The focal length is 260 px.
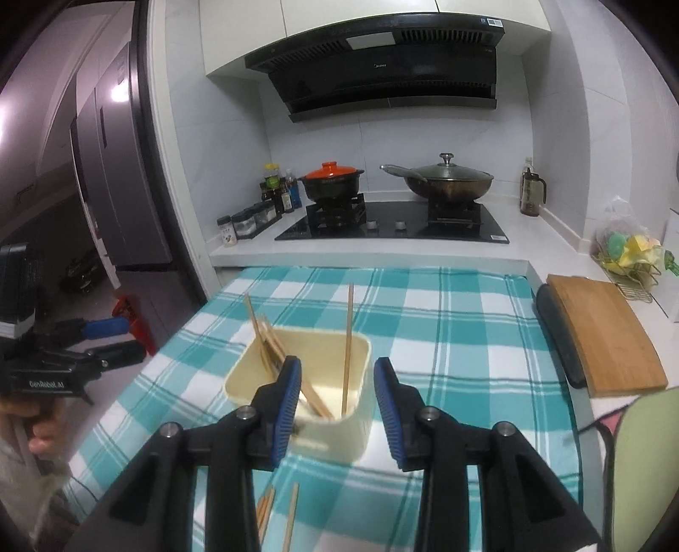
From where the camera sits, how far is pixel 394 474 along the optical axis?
10.31 inches

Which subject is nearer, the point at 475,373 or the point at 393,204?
the point at 475,373

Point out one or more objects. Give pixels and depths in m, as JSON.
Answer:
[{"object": "orange-lidded pot", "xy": [333, 181], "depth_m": 0.835}, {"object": "wok", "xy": [448, 181], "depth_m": 0.650}]

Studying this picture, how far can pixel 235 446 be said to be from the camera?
6.3 centimetres

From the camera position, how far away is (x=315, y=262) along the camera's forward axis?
2.448 feet

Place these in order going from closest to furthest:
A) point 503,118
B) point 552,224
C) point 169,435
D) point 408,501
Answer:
point 169,435 < point 408,501 < point 552,224 < point 503,118

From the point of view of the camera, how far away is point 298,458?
30.1 centimetres

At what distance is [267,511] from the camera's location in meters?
0.231

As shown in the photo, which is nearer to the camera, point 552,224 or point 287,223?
point 552,224

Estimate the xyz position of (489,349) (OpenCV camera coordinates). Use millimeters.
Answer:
(275, 99, 398)

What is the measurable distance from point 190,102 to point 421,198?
1.022 meters

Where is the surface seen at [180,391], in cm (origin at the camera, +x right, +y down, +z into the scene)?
(-30.1, 19.1, 42.1)

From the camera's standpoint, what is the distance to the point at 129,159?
68.6 centimetres

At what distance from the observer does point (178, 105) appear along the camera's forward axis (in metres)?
0.600

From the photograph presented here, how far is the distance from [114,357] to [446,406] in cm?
43.0

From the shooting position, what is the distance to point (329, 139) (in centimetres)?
105.4

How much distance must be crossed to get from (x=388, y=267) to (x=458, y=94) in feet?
2.516

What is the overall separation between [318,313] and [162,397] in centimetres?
38.7
